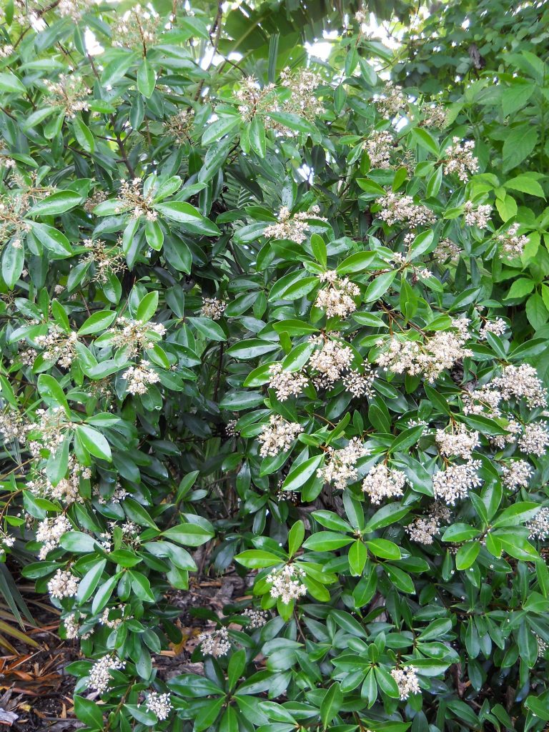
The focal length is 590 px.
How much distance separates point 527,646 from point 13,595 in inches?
76.1

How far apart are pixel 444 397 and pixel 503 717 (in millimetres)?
987

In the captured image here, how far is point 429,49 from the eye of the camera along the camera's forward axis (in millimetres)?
3525

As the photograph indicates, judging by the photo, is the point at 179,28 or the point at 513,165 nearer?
the point at 179,28

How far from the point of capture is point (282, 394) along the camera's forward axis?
134 cm

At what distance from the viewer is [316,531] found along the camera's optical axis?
1.57m

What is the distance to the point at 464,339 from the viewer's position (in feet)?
4.67

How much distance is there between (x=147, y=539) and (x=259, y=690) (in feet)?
1.60

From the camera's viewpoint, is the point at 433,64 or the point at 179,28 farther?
the point at 433,64

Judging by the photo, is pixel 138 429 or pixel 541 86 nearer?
pixel 138 429

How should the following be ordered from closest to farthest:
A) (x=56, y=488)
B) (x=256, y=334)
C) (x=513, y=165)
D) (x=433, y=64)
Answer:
(x=56, y=488)
(x=256, y=334)
(x=513, y=165)
(x=433, y=64)

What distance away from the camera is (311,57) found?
2.61 m

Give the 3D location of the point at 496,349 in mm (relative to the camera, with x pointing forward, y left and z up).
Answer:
(1536, -581, 44)

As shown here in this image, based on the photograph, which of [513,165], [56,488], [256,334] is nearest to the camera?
[56,488]

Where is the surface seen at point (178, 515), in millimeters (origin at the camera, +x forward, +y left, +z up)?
(1668, 273, -424)

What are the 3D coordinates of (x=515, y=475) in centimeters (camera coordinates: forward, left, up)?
(143, -59, -27)

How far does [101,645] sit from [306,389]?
3.08 feet

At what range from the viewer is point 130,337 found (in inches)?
51.8

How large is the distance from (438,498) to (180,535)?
651mm

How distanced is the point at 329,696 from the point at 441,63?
3.34m

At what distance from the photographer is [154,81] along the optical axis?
138 cm

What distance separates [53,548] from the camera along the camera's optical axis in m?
1.49

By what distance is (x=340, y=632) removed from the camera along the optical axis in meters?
1.51
